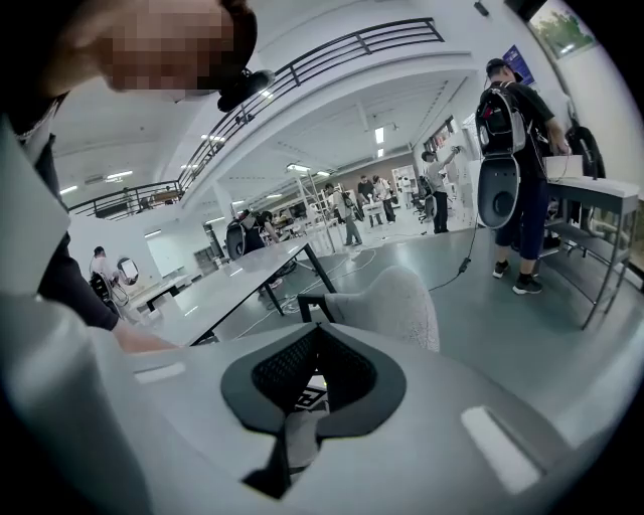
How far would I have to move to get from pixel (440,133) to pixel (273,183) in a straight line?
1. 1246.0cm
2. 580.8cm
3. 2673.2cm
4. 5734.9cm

2. 580.8cm

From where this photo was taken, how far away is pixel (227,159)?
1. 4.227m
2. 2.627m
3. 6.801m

2. 2.627m

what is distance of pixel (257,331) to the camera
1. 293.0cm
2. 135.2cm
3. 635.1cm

2. 135.2cm

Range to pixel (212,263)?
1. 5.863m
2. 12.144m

1. 5.863m

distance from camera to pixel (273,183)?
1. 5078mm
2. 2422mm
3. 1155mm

1. 5078mm

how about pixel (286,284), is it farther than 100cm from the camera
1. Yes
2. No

1. Yes

